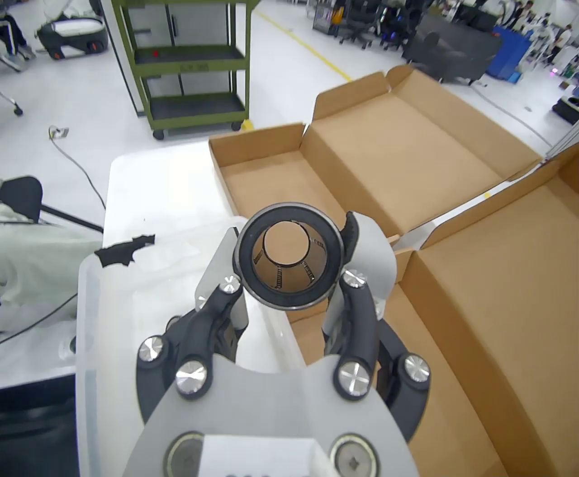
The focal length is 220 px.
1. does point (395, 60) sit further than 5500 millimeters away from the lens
Nope.
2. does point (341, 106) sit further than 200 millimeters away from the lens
Yep.
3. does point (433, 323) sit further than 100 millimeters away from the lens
Yep.
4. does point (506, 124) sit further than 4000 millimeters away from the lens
Nope.
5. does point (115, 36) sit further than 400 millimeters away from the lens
Yep.
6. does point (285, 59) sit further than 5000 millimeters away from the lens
Nope.
